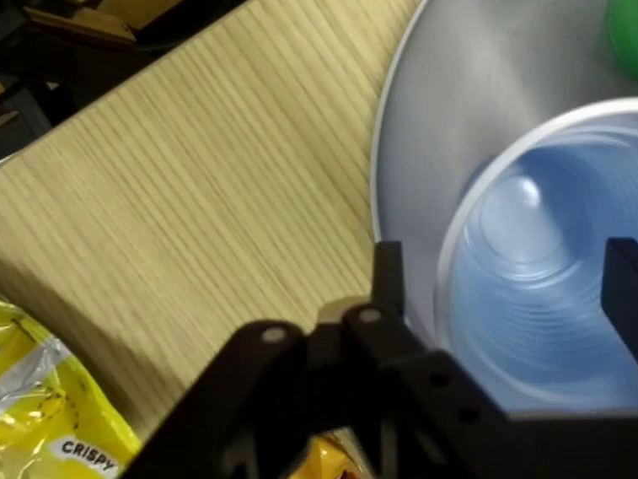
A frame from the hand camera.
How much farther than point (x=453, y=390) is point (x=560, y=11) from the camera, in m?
0.153
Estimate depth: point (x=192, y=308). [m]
0.274
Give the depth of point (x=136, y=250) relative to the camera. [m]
0.271
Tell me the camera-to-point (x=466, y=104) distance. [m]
0.254
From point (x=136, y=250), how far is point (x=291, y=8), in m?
0.119
